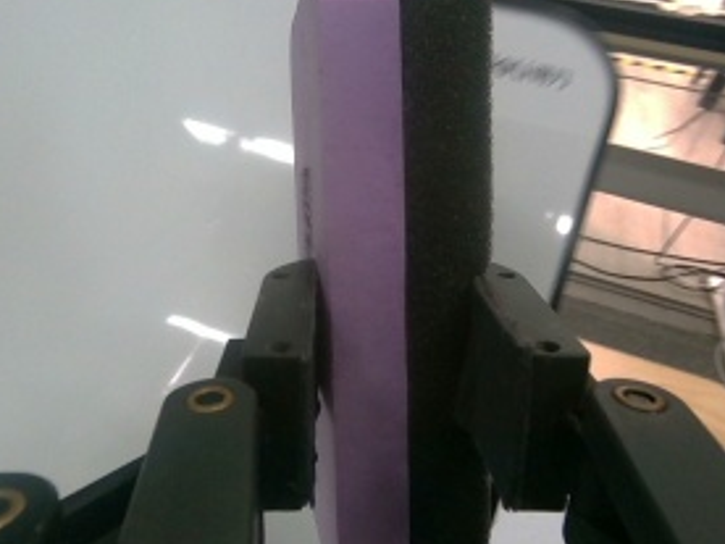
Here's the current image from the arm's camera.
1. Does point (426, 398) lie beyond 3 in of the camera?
yes
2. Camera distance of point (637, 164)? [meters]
Around 1.583 m.
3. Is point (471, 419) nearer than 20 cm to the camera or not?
yes
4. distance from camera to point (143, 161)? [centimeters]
Estimated at 20.5 cm.
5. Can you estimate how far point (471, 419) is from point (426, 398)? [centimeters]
Roughly 0.8 cm.
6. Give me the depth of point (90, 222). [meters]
The depth is 0.206 m.
